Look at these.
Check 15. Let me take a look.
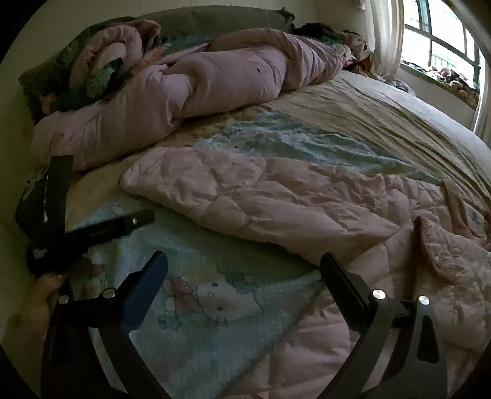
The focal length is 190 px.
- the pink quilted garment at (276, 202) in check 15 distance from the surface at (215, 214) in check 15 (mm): 80
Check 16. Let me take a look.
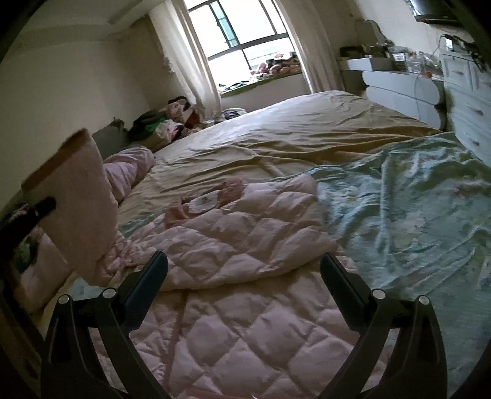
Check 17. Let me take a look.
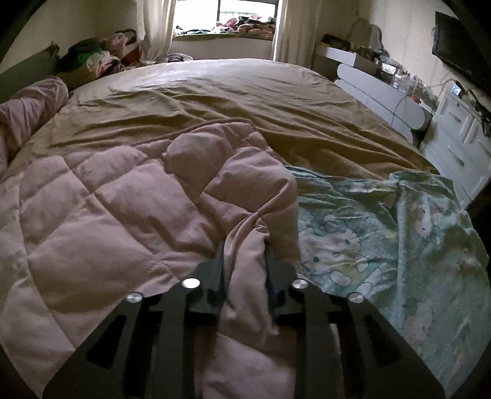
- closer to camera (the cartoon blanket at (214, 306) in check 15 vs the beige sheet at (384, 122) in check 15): cartoon blanket
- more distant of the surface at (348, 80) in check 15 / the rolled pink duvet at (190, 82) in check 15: surface at (348, 80) in check 15
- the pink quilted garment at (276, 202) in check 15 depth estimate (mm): 244
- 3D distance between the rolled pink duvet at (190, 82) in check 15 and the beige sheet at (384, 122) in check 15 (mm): 587
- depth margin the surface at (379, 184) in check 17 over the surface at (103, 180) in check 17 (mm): 89
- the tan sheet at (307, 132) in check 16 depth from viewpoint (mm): 647
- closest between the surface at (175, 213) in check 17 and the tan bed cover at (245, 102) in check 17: surface at (175, 213) in check 17
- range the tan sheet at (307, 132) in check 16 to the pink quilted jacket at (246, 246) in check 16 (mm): 539
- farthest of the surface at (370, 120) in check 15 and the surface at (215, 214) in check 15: surface at (370, 120) in check 15
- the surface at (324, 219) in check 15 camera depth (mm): 211
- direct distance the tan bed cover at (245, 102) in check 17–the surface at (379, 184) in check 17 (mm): 329
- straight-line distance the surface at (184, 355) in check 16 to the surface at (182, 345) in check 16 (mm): 17
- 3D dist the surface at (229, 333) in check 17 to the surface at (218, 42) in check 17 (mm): 2491
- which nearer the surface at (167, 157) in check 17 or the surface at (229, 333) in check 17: surface at (229, 333) in check 17
